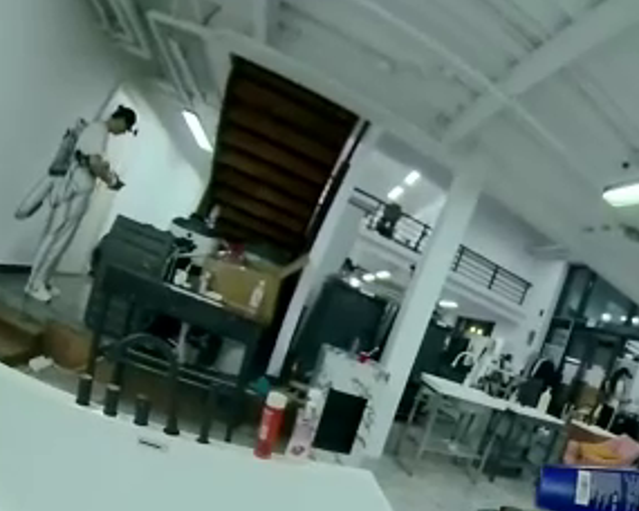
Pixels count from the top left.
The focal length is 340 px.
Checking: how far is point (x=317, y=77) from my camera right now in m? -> 2.81 m
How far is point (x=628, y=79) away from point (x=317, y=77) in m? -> 2.21 m
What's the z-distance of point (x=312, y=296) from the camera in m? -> 3.14 m
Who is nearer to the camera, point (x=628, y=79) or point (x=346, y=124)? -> point (x=628, y=79)
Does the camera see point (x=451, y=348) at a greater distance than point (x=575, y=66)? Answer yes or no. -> yes
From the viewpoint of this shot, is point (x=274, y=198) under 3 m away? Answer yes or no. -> no
